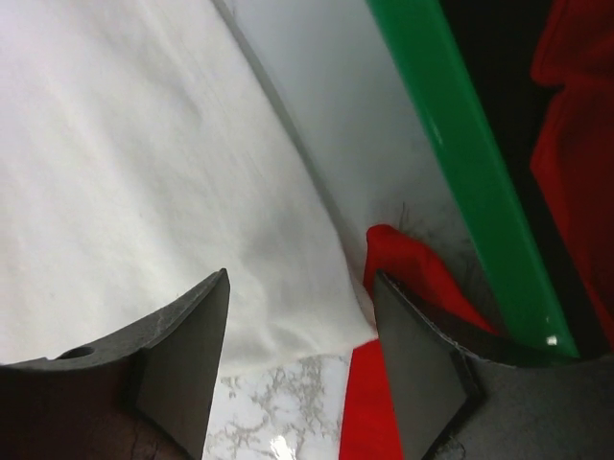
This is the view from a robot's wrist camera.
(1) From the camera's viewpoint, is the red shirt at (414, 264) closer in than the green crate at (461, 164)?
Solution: No.
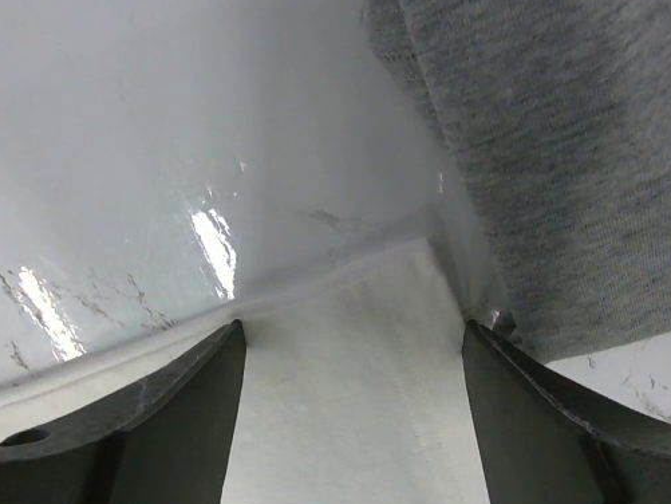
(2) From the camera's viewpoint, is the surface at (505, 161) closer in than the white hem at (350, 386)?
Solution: Yes.
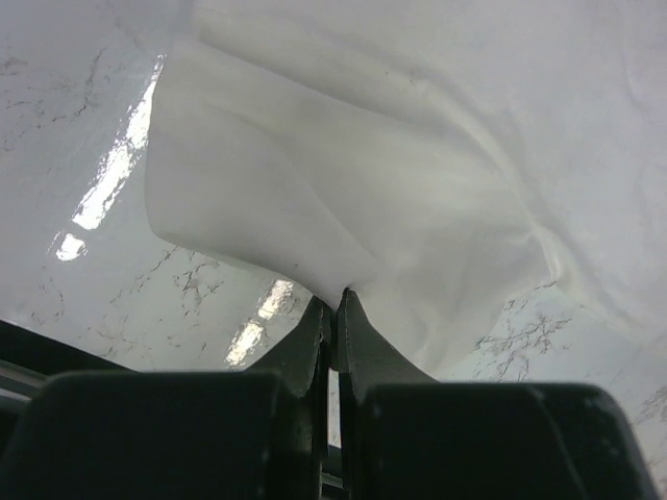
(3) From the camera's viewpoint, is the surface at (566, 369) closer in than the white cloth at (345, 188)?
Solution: No.
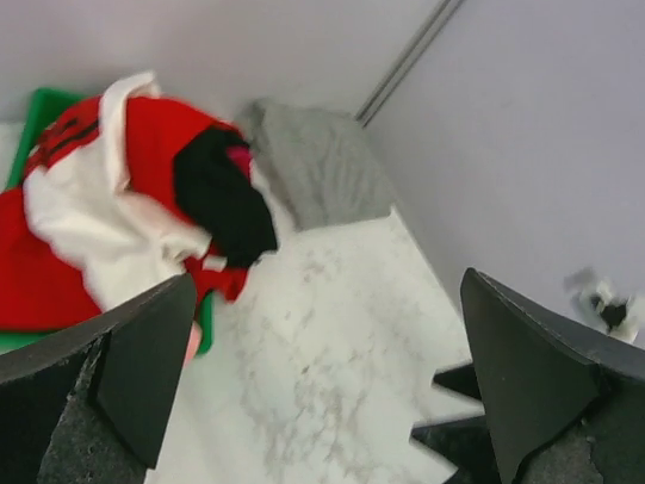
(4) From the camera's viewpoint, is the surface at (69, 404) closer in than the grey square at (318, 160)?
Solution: Yes.
